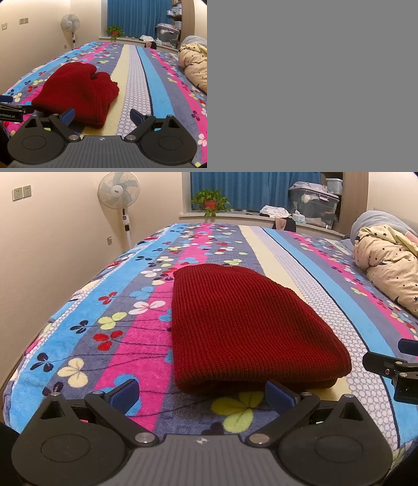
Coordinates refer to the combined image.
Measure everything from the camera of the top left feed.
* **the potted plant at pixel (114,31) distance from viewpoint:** 202 cm
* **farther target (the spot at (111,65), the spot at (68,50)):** the spot at (68,50)
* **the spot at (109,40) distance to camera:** 201 cm
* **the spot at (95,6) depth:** 160 cm
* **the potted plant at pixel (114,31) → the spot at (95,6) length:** 79 cm
